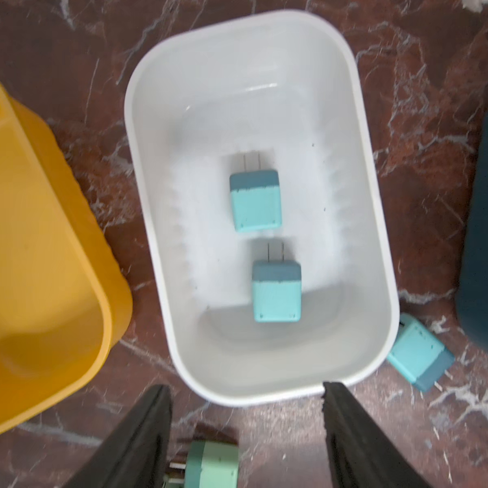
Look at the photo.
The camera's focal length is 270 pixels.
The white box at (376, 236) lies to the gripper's right.
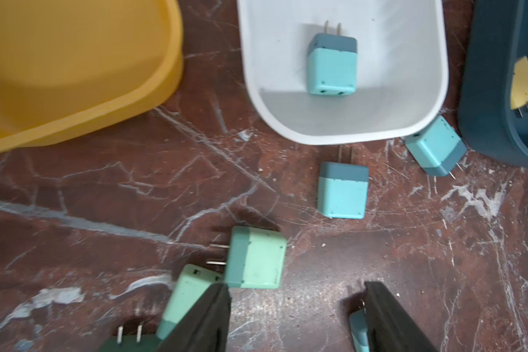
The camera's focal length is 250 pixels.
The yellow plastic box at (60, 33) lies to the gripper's left.
